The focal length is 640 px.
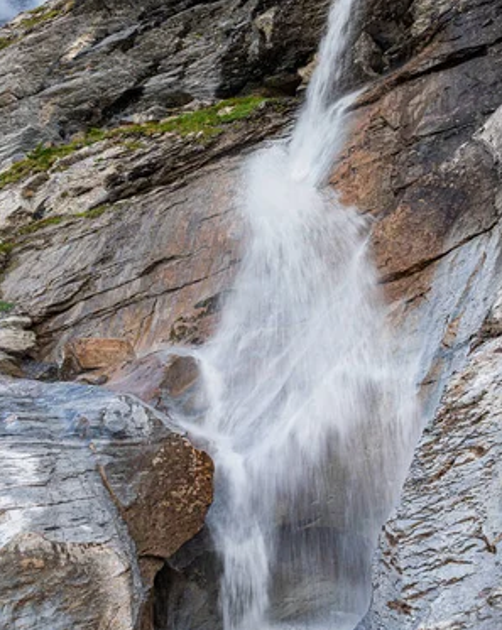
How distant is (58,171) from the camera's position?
2476cm

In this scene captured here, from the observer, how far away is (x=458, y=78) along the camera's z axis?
15.2m

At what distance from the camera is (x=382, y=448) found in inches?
383

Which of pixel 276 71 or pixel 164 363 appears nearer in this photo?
pixel 164 363

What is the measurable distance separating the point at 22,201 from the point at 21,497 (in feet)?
62.1

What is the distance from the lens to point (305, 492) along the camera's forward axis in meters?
10.1

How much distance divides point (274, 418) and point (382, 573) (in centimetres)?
474

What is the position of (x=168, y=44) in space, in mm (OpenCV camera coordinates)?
(-3695, -12165, 28821)

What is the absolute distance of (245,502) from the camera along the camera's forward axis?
33.9ft

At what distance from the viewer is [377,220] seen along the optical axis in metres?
14.3

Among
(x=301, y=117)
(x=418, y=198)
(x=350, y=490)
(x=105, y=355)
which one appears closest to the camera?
(x=350, y=490)

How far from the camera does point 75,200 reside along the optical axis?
75.8 ft

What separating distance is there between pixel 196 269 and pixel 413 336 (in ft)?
26.1

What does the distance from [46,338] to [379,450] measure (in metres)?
11.6

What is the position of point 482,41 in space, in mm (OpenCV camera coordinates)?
(5726, -6769, 15391)

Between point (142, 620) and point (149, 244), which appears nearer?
point (142, 620)

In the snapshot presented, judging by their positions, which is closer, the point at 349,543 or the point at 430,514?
the point at 430,514

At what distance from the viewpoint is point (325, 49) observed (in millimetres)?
23143

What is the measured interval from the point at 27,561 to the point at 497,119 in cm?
1039

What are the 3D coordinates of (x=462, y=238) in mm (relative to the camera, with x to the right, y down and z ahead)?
(3610, -1300, 10676)

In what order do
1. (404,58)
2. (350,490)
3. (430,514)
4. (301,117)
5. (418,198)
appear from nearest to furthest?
(430,514)
(350,490)
(418,198)
(404,58)
(301,117)

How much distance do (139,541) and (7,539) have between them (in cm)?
192

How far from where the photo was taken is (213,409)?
12.5m
